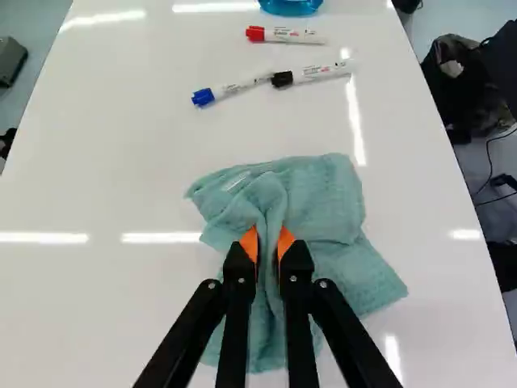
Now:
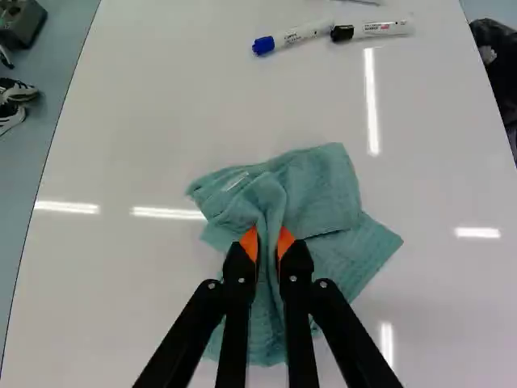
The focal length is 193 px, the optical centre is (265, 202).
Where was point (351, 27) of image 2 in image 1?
[290, 73]
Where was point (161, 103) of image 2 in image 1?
[98, 162]
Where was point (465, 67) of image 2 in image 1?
[410, 102]
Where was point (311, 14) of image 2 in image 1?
[253, 60]
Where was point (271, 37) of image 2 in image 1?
[209, 89]
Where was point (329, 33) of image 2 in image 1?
[270, 80]
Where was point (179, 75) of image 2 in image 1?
[119, 131]
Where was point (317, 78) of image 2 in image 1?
[259, 126]
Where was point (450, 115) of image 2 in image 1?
[395, 155]
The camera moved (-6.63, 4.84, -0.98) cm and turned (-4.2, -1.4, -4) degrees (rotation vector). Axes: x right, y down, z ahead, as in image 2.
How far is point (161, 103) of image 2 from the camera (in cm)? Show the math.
Same point in image 1: (98, 162)
Lens distortion: small
Corrected for the turn = (98, 162) rotated by (4.2, 1.4, 4) degrees = (106, 136)
Disparity in x = 106 - 161 = -55 px
Pixels from centre = 106 - 265 = -159 px
Depth = (focal length * move right - pixels from centre * move ahead) / disparity = (193 * (-6.63) - (-159) * (-0.98)) / (-55) = (-1279.59 - 155.82) / (-55) = -1435.41 / (-55) = 26.1 cm
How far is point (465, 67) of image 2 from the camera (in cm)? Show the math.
Same point in image 1: (410, 102)
Lens distortion: too large to triangulate
Depth ≈ 26.4 cm
